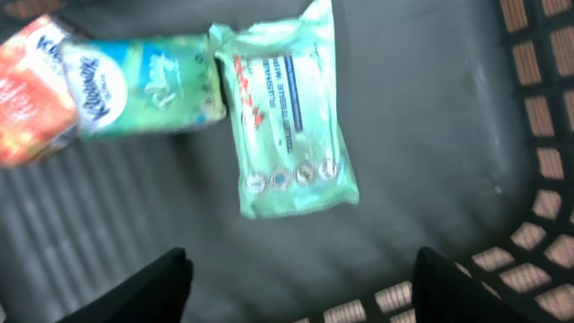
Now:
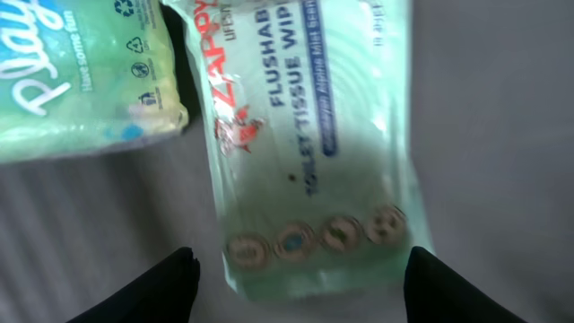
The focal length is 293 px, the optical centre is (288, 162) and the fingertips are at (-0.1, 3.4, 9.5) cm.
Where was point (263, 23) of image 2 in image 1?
[266, 68]
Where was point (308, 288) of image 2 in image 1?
[288, 207]
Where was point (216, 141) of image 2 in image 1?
[241, 125]
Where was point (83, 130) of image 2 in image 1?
[180, 117]
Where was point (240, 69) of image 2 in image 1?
[255, 89]
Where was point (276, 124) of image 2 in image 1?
[272, 116]
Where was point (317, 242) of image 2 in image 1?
[292, 178]
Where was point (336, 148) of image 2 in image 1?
[302, 128]
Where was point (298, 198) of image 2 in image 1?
[283, 154]
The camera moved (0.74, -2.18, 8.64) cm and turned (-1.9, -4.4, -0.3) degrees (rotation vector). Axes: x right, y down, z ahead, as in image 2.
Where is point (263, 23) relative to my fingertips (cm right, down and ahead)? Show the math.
Match in image 1: (266, 68)
Lens distortion: small
With the camera's turn undone = (266, 68) rotated by (1.9, 4.4, 0.3) degrees = (289, 57)
Parallax in y = 57 - 23 = 34 px
Pixels from centre = 57 - 162 = -105 px
Depth = (focal length * move down - pixels from centre * move ahead) / parallax = (293 * (-2.18) - (-105) * 8.64) / 34 = (-638.74 - (-907.2)) / 34 = 268.46 / 34 = 7.9 cm
Right of the camera = (x - centre x) * depth / focal length = (263 - 288) * 7.9 / 293 = -0.7 cm
Down from the camera = (y - centre y) * depth / focal length = (23 - 162) * 7.9 / 293 = -3.7 cm
Offset = (right, down, depth) - fingertips = (-0.7, -3.7, 7.9) - (-0.1, 3.4, 9.5) = (-0.6, -7.1, -1.6) cm
Between the fingers? no
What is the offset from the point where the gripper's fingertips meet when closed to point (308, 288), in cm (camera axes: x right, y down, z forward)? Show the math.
Match in image 1: (288, 207)
Lens distortion: small
With the camera's turn undone = (288, 207) rotated by (1.9, 4.4, 0.3) degrees = (310, 197)
Parallax in y = 197 - 288 = -91 px
Pixels from centre = 197 - 162 = 35 px
Depth = (focal length * move down - pixels from centre * move ahead) / parallax = (293 * (-2.18) - 35 * 8.64) / (-91) = (-638.74 - 302.4) / (-91) = -941.14 / (-91) = 10.3 cm
Right of the camera = (x - centre x) * depth / focal length = (308 - 288) * 10.3 / 293 = 0.7 cm
Down from the camera = (y - centre y) * depth / focal length = (288 - 162) * 10.3 / 293 = 4.4 cm
Offset = (right, down, depth) - fingertips = (0.7, 4.4, 10.3) - (-0.1, 3.4, 9.5) = (0.8, 1.0, 0.8) cm
Between the fingers? maybe
